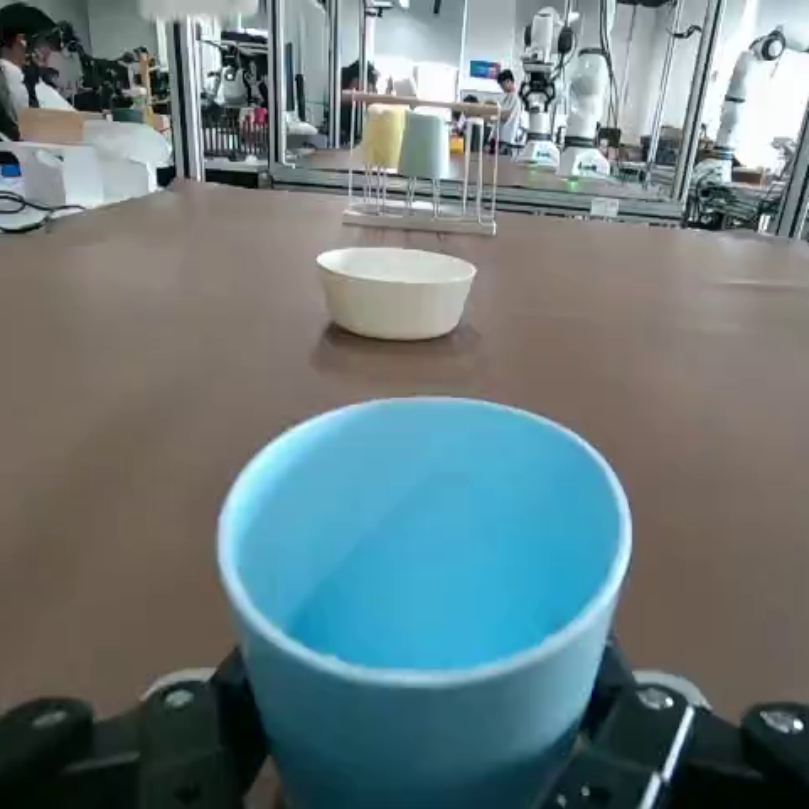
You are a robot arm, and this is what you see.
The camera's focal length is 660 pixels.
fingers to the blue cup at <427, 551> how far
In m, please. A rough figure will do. 0.02
